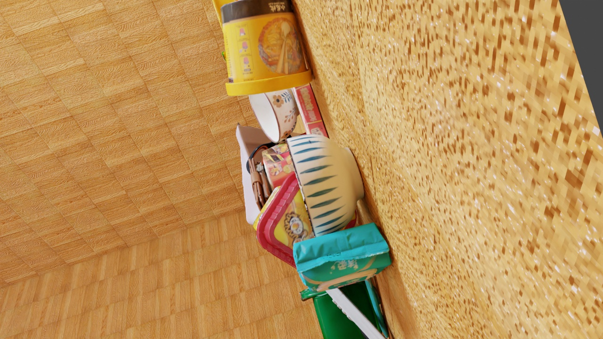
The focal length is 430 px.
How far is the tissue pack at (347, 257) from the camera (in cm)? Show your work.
Opposite edges: (297, 271), (388, 246)
Real size ≈ 10.4 cm
Apparent size = √((388 − 297)² + (271 − 246)²) = 94 px
Distance from the camera = focal length × real size ÷ apparent size = 430 × 10.4 ÷ 94 = 47.6 cm
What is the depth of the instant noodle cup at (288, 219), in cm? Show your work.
Opposite edges: (297, 180), (258, 242)
Real size ≈ 10.2 cm
Apparent size = √((297 − 258)² + (242 − 180)²) = 73 px
Distance from the camera = focal length × real size ÷ apparent size = 430 × 10.2 ÷ 73 = 60.1 cm
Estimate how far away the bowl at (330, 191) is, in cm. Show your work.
Opposite edges: (311, 134), (341, 230)
Real size ≈ 11.2 cm
Apparent size = √((341 − 311)² + (230 − 134)²) = 101 px
Distance from the camera = focal length × real size ÷ apparent size = 430 × 11.2 ÷ 101 = 47.7 cm
